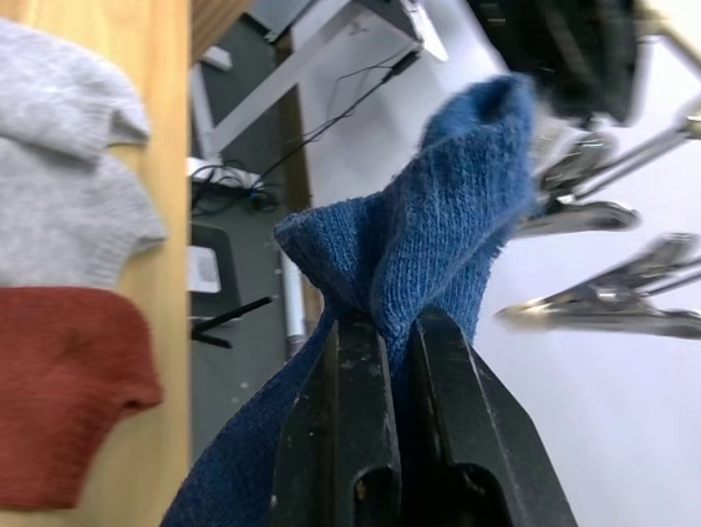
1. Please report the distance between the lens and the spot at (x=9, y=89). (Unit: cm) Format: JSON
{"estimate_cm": 23.1}
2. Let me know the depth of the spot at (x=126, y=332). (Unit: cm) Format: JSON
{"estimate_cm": 22.9}
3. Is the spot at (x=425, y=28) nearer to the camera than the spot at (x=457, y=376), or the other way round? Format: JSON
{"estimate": "spot at (x=457, y=376)"}
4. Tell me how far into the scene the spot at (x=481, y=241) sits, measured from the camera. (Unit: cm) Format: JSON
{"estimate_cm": 9.4}
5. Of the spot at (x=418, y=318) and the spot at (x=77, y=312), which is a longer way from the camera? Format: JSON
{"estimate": "spot at (x=77, y=312)"}
